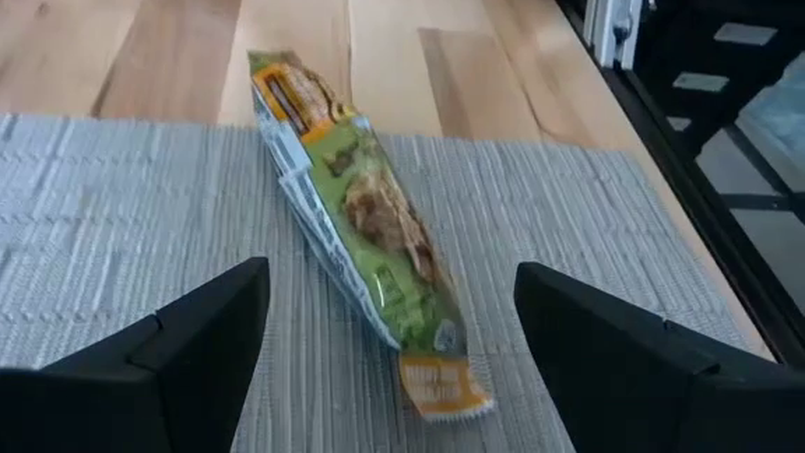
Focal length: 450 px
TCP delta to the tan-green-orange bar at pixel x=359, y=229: 1 cm to the left, then 1 cm up, then 1 cm forward
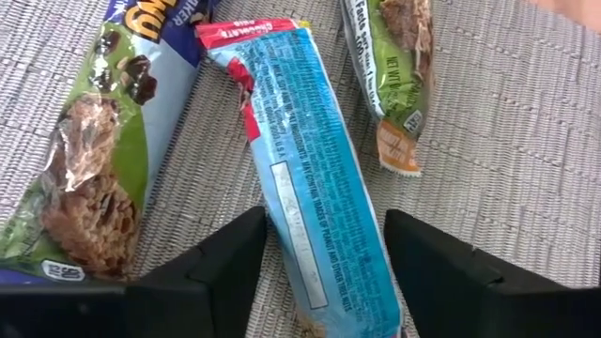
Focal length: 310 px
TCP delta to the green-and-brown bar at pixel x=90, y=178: 7 cm to the left, then 2 cm up, then 2 cm back
